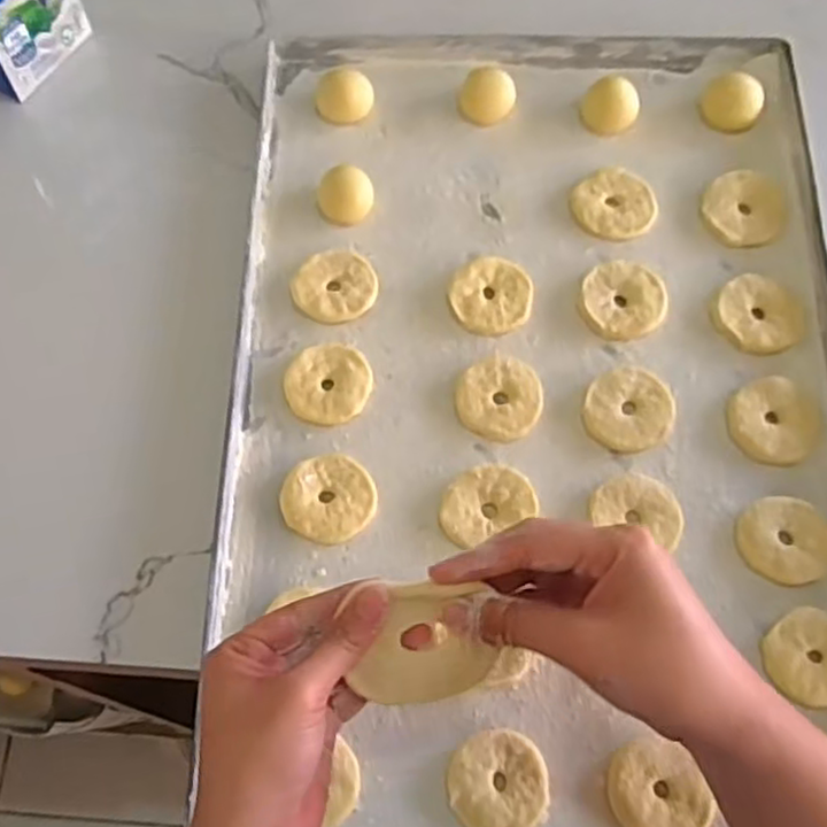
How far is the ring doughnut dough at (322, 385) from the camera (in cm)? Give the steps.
Edges: (282, 384), (373, 384)
True size ≈ 6.3 cm
Size in pixels = 373 − 282 = 91 px
Focal length ≈ 800 px
Distance = focal length × true size / size in pixels = 800 × 6.3 / 91 = 55.4 cm
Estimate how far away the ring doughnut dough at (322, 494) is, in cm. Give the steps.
Edges: (279, 500), (377, 500)
True size ≈ 6.5 cm
Size in pixels = 377 − 279 = 98 px
Distance = focal length × true size / size in pixels = 800 × 6.5 / 98 = 53.1 cm
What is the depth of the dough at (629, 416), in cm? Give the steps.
Edges: (582, 411), (676, 410)
True size ≈ 6.4 cm
Size in pixels = √((676 − 582)² + (411 − 410)²) = 94 px
Distance = focal length × true size / size in pixels = 800 × 6.4 / 94 = 54.5 cm
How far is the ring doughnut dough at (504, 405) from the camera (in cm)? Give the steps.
Edges: (454, 399), (544, 399)
True size ≈ 6.1 cm
Size in pixels = 544 − 454 = 90 px
Distance = focal length × true size / size in pixels = 800 × 6.1 / 90 = 54.2 cm
